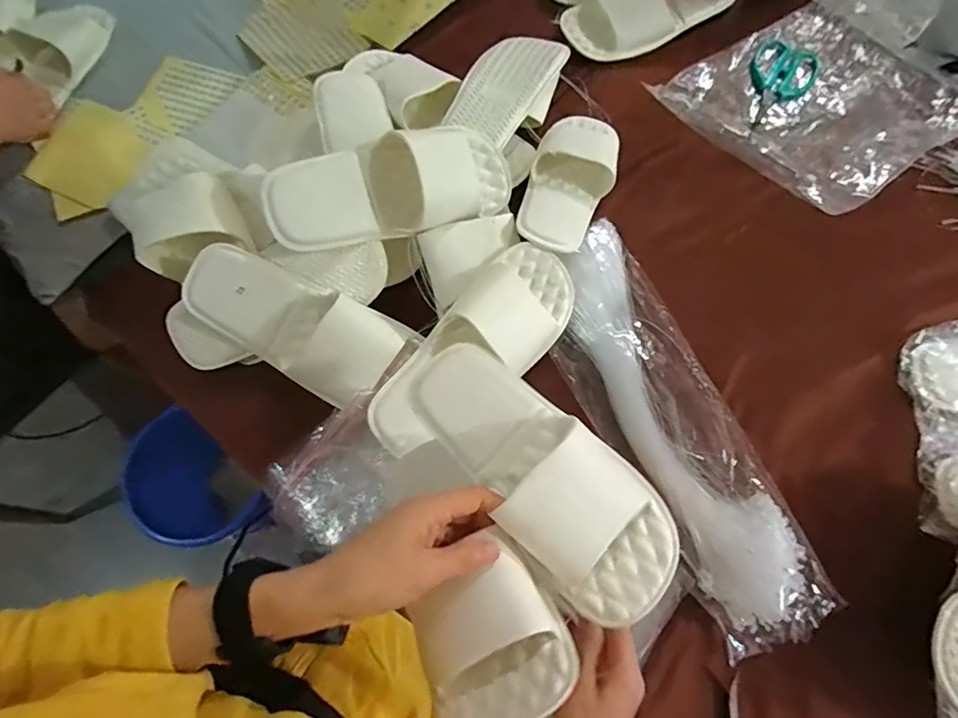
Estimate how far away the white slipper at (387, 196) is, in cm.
56.7
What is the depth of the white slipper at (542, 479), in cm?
38.9
